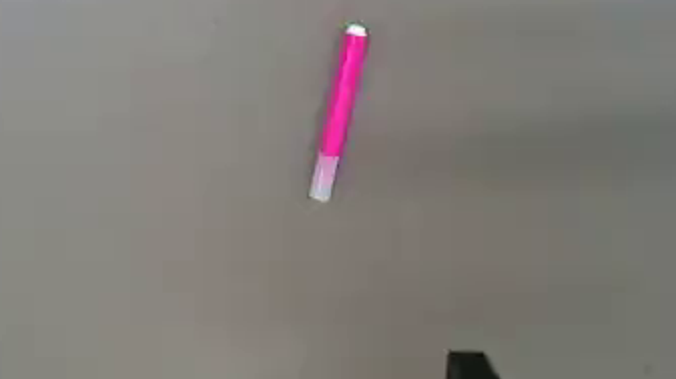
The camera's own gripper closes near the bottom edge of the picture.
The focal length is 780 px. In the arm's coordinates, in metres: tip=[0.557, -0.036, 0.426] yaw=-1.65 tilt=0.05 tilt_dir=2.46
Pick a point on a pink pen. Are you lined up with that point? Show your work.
Pink pen: at (354, 35)
Going straight down, the gripper lands at: (275, 85)
Gap right in the image: about 0.056 m
Gap up in the image: about 0.039 m
Image right, in the arm's axes = (cos(yaw), sin(yaw)) = (cos(-1.65), sin(-1.65)) = (-0.079, -0.997)
Image up, in the arm's axes = (-sin(yaw), cos(yaw)) = (0.997, -0.079)
Move = gap right * image right + gap up * image up = 0.056 * (-0.079, -0.997) + 0.039 * (0.997, -0.079) = (0.034, -0.059) m
Goal = tip + move = (0.557, -0.036) + (0.034, -0.059) = (0.591, -0.095) m
Length of the move = sqrt(0.034^2 + (-0.059)^2) = 0.068 m
Lined up (within 0.02 m)? 0.068 >= 0.02, so no
